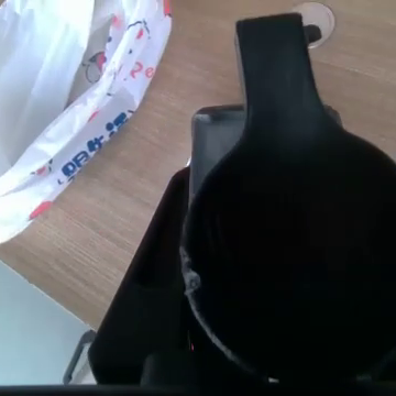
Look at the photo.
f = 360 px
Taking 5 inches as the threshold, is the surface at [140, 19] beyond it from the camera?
Yes
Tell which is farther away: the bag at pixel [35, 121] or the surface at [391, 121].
bag at pixel [35, 121]
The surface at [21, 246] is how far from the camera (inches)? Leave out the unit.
16.5
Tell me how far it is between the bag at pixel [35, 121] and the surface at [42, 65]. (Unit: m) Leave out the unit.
0.069
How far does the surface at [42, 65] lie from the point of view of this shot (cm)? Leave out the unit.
44.5
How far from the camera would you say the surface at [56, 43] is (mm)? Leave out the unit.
440
